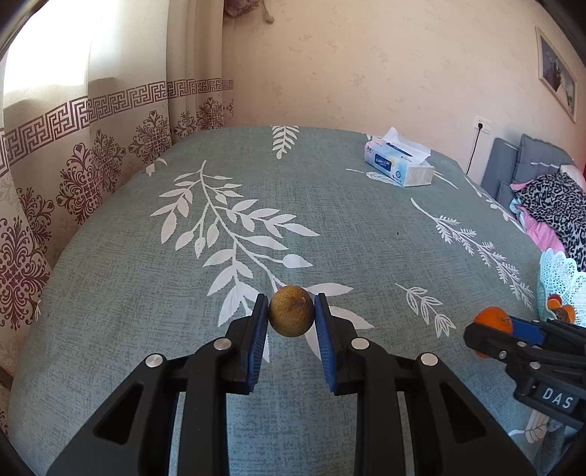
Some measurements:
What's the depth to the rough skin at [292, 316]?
0.112 m
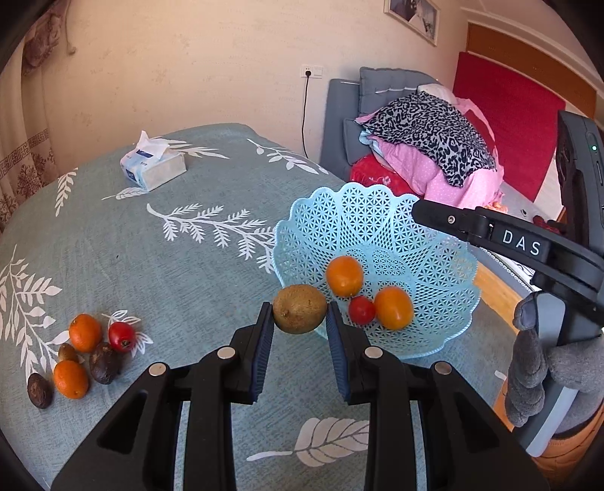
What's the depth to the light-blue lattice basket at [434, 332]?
0.175 m
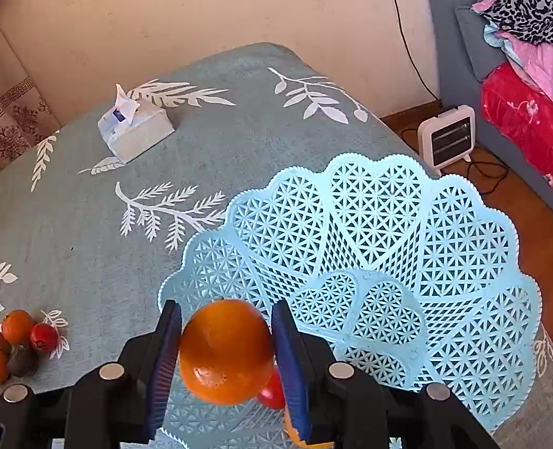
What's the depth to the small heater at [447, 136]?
1.175 m
